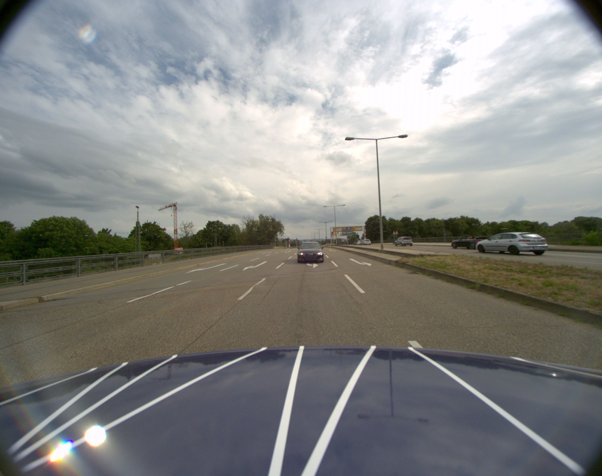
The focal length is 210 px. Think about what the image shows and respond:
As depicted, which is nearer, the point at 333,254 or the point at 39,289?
the point at 39,289

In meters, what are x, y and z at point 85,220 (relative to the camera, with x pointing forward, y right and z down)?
(57.60, -59.06, -5.44)

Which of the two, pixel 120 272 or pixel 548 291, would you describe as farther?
pixel 120 272

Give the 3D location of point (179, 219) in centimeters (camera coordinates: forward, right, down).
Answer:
(7566, -4382, -750)

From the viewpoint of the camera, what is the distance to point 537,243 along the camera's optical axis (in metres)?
12.0

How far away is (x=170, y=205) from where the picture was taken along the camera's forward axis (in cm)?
7836

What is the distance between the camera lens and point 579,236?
60.1 ft

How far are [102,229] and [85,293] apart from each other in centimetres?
8586

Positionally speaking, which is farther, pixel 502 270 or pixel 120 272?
pixel 120 272

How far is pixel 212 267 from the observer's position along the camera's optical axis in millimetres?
15146

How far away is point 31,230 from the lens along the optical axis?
51.2 meters

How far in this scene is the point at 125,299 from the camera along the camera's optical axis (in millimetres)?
6955

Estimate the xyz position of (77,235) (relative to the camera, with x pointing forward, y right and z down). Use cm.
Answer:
(5468, -5808, -132)

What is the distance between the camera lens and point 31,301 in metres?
6.65

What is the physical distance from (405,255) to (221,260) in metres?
15.4

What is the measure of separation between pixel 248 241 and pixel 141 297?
56.9 m

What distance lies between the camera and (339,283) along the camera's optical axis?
8.22 metres

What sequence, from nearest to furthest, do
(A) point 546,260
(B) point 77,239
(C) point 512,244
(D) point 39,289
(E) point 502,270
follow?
(E) point 502,270, (D) point 39,289, (A) point 546,260, (C) point 512,244, (B) point 77,239

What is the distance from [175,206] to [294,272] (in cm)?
7862

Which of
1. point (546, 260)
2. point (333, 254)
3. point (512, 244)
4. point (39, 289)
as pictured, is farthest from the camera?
point (333, 254)

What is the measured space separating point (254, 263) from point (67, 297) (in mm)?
10014

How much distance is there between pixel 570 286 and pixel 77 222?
84.3 metres

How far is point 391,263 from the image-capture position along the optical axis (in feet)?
40.3
